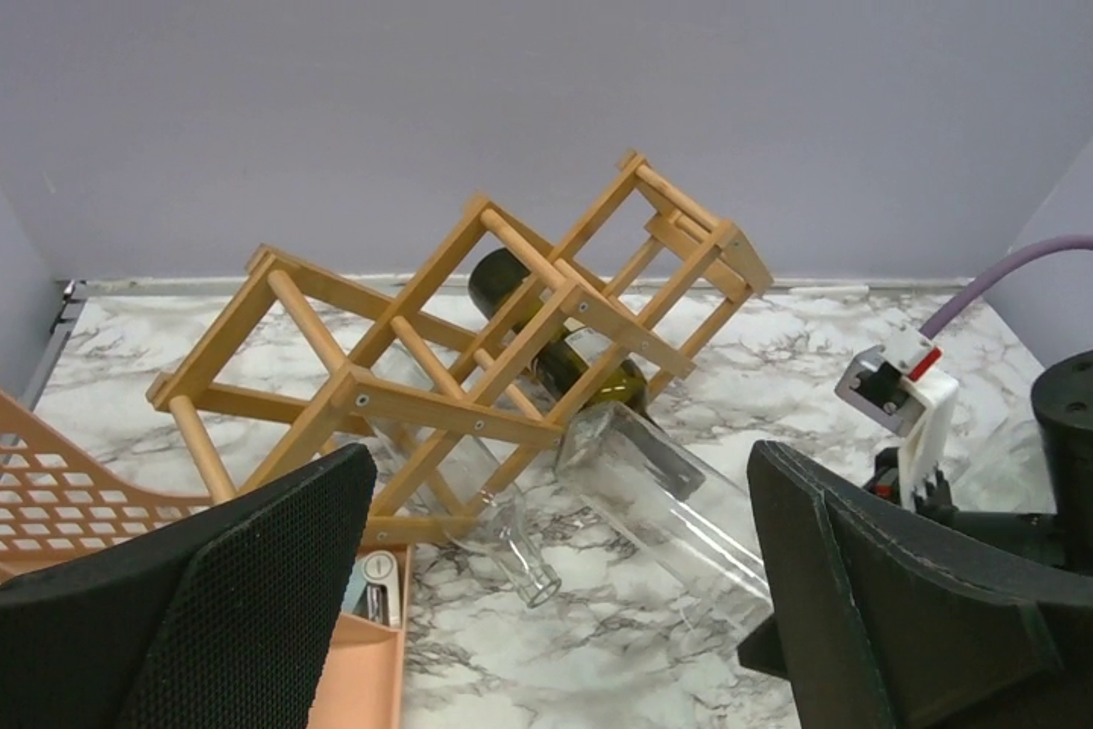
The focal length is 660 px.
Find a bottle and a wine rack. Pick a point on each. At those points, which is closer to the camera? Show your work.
Bottle: pixel (579, 345), depth ≈ 56.7 cm
Wine rack: pixel (360, 398), depth ≈ 34.7 cm
Compare the depths: 34.7 < 56.7
Answer: wine rack
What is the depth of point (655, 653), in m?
0.510
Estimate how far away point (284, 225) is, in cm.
69.2
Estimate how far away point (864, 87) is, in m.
0.696
